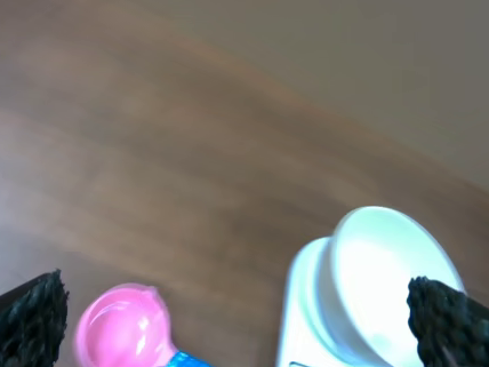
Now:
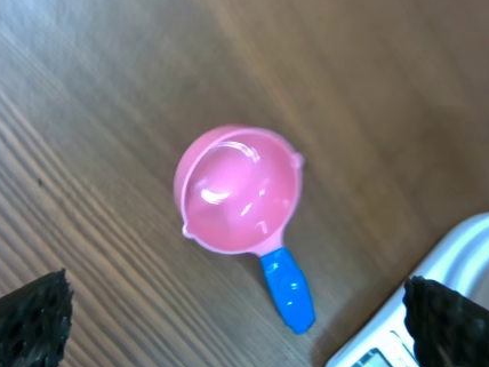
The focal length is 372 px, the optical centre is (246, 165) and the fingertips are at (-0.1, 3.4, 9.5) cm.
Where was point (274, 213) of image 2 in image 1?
[158, 331]
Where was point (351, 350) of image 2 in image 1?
out of view
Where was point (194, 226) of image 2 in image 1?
out of view
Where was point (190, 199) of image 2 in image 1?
[99, 360]
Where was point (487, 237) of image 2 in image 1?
[307, 264]
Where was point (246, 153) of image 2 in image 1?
[118, 307]
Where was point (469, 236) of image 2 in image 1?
[299, 270]
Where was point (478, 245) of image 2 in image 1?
[305, 272]
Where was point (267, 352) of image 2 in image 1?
out of view
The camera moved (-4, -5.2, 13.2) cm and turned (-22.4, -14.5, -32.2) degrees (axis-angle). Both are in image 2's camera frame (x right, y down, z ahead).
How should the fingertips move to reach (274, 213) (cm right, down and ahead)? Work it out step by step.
Match in image 1: (158, 331)
Lens distortion: small
Corrected for the turn = (158, 331) rotated by (22.4, 14.5, 32.2) degrees = (224, 140)
Disparity in y = 140 - 213 = -73 px
Pixels from centre = 140 - 165 = -25 px
Depth = (focal length * move down - pixels from centre * move ahead) / disparity = (372 * (-5.2) - (-25) * 13.2) / (-73) = (-1934.4 - (-330)) / (-73) = -1604.4 / (-73) = 22.0 cm
Right of the camera = (x - centre x) * depth / focal length = (274 - 246) * 22.0 / 372 = 1.7 cm
Down from the camera = (y - centre y) * depth / focal length = (213 - 165) * 22.0 / 372 = 2.8 cm
From the fingertips = (right, down, depth) - fingertips = (1.7, 2.8, 22.0) - (-0.1, 3.4, 9.5) = (1.8, -0.6, 12.5) cm
Would closing now pinch that exact spot? no
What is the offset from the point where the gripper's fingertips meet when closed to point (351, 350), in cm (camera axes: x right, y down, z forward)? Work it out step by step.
Match in image 1: out of view, so can't triangulate
Depth: about 26.8 cm
Right of the camera = (x - centre x) * depth / focal length = (351 - 246) * 26.8 / 372 = 7.6 cm
Down from the camera = (y - centre y) * depth / focal length = (350 - 165) * 26.8 / 372 = 13.3 cm
From the fingertips = (right, down, depth) - fingertips = (7.6, 13.3, 26.8) - (-0.1, 3.4, 9.5) = (7.7, 9.9, 17.3) cm
Would closing now pinch that exact spot? no
